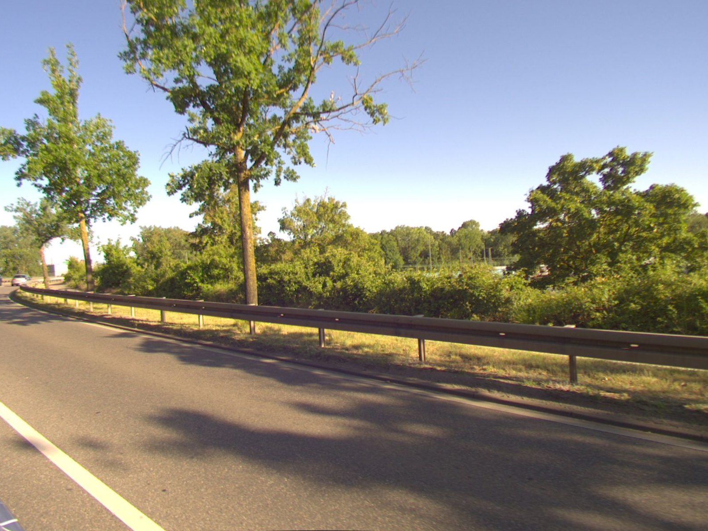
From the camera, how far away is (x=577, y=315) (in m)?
8.90

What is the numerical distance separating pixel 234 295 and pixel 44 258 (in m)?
17.6

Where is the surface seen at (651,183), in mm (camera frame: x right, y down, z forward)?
(8961, -2408, 14046)

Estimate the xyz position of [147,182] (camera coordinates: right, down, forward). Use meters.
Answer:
(-9.95, -3.89, 20.60)

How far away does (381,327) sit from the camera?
6456mm

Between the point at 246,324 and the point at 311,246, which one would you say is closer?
the point at 246,324

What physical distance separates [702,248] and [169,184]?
14.0m

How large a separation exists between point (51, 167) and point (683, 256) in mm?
22845

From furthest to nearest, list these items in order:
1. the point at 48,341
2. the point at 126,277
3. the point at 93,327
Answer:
the point at 126,277 > the point at 93,327 > the point at 48,341

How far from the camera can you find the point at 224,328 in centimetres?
1012

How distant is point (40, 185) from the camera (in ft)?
56.1

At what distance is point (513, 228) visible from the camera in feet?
50.3

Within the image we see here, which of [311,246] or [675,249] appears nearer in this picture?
[675,249]

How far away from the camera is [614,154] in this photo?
14.8m

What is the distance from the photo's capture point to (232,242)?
68.5ft

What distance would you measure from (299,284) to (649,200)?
33.5ft

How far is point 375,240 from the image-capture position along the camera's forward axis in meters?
17.6

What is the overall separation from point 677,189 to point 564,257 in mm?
3471

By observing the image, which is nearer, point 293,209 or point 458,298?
point 458,298

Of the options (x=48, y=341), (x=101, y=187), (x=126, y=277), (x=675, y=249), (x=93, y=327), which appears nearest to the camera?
(x=48, y=341)

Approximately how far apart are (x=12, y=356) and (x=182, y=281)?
1135 centimetres

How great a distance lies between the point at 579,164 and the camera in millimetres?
14822

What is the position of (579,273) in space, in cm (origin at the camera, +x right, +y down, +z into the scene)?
(772, 28, 1578)
